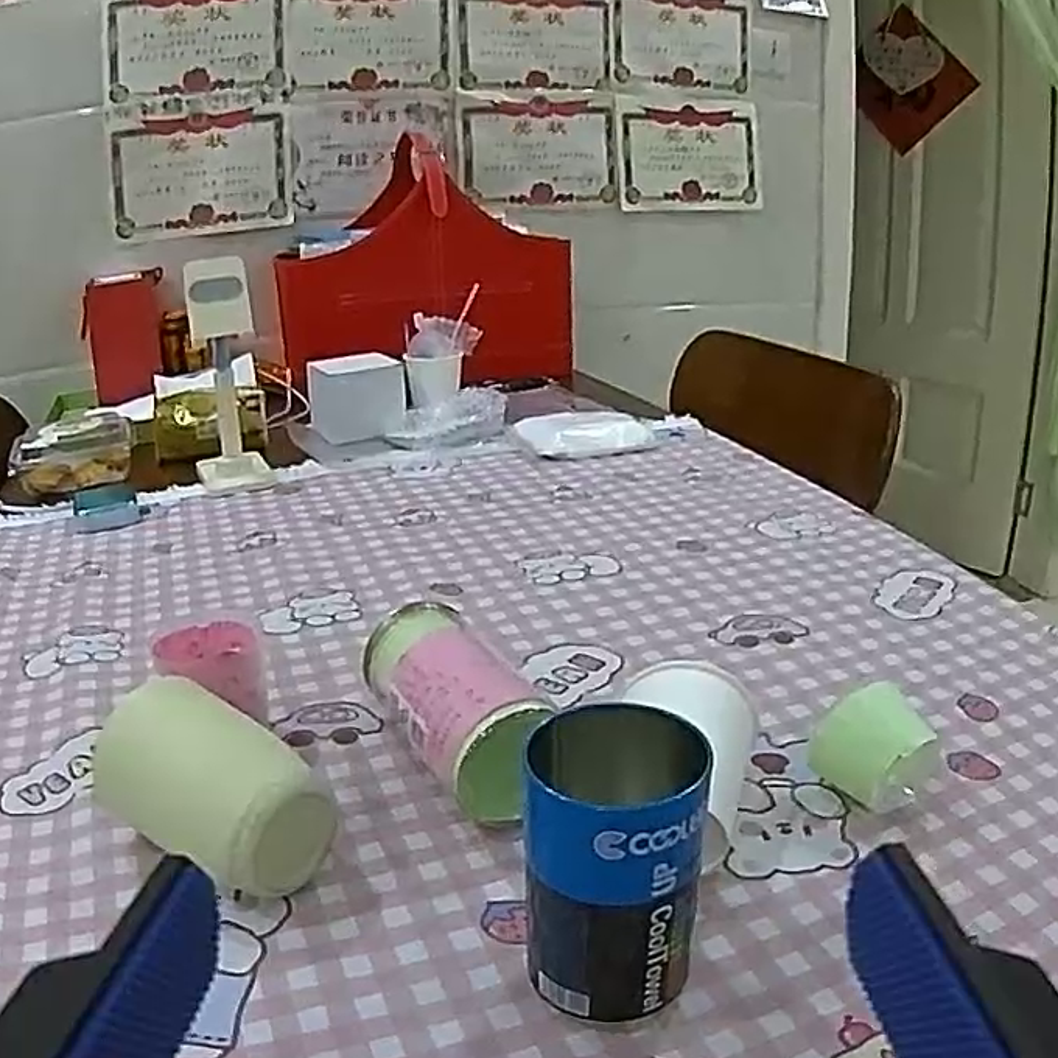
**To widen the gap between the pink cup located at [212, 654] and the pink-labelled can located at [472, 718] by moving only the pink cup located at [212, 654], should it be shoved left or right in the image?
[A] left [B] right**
[A]

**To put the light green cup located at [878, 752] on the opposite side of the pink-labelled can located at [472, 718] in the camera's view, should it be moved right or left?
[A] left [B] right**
[A]

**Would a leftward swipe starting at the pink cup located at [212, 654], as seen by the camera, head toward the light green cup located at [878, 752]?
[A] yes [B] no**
[B]

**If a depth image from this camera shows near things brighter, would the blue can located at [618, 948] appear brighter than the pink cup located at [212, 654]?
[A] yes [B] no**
[A]

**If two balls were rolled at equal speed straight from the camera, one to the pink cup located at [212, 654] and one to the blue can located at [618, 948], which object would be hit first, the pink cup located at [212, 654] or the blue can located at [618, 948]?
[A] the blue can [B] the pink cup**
[A]

